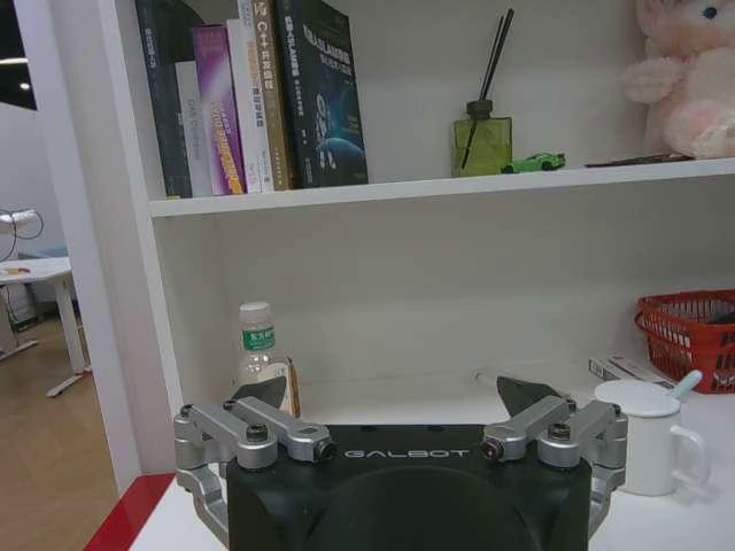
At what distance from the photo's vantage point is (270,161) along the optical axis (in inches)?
21.75

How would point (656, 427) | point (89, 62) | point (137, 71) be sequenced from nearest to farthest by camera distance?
1. point (656, 427)
2. point (137, 71)
3. point (89, 62)

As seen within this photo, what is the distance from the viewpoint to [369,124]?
28.64 inches

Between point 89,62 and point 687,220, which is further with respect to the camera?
point 687,220

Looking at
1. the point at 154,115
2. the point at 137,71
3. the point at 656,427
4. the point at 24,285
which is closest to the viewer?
the point at 656,427

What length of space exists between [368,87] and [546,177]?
1.113 feet

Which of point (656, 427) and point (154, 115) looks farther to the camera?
point (154, 115)

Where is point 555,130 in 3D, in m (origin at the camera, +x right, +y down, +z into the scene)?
(0.305, -0.251, 0.741)

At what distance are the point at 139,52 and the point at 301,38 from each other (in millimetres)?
188

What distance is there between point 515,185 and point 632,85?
36.3 cm

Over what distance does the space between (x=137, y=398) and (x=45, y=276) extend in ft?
8.011

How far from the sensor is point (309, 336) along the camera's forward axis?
2.632ft

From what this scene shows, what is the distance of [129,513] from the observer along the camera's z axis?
29.13 inches

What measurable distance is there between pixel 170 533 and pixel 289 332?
14.88 inches

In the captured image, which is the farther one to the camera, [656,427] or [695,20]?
[695,20]

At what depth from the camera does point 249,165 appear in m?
0.569

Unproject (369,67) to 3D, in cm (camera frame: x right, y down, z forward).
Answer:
(-0.1, -33.9, 71.0)

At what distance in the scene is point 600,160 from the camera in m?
0.749

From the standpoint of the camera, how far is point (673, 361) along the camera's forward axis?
710 millimetres

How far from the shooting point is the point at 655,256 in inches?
31.05

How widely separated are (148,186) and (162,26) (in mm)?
197

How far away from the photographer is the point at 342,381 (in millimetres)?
817

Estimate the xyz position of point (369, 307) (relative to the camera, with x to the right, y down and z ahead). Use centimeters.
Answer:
(-0.1, 4.3, 79.4)
